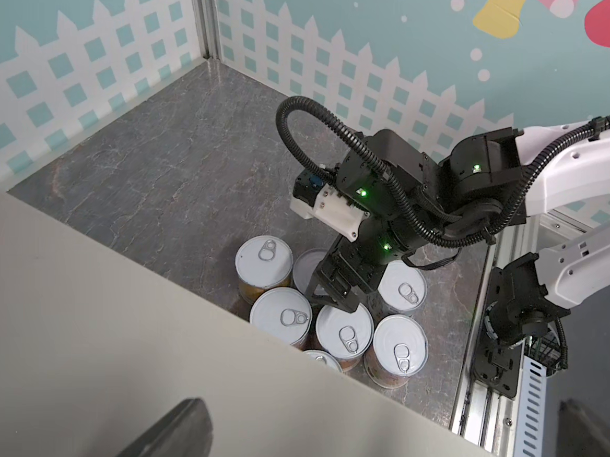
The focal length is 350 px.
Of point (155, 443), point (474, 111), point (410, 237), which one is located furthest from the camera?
point (474, 111)

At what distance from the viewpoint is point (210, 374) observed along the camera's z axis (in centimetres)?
14.0

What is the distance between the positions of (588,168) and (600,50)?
369 mm

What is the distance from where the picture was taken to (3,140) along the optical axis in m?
0.621

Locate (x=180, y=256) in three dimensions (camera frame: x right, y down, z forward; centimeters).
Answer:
(-17.3, 3.8, 56.7)

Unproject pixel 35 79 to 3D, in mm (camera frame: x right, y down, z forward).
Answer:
(-388, -209, 618)

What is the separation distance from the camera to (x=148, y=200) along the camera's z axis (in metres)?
0.618

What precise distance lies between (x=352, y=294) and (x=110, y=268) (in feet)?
0.944

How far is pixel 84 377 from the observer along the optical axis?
0.458ft

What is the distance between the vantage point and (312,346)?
0.483 metres

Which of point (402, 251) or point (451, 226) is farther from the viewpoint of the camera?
point (402, 251)

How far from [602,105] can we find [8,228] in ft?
2.339

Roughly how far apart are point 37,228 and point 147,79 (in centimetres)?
69.9

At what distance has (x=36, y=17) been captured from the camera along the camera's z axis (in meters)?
0.579

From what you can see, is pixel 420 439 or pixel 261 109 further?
pixel 261 109

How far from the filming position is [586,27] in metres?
0.439

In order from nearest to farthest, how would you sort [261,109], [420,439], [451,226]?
1. [420,439]
2. [451,226]
3. [261,109]

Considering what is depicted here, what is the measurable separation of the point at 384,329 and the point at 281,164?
0.362 metres

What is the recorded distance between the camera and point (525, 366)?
0.485 metres

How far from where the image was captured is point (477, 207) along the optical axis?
0.921 ft

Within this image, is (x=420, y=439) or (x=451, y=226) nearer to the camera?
(x=420, y=439)

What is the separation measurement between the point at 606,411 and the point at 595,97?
0.470 meters

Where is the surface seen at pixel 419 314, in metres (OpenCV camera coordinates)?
(0.182, 0.126, 0.528)
